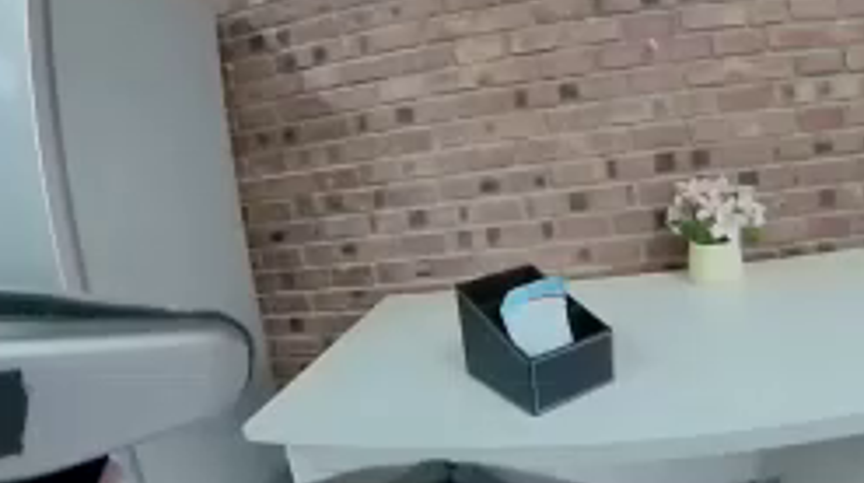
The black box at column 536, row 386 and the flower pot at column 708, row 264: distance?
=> 533 mm.
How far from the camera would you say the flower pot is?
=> 926 mm.
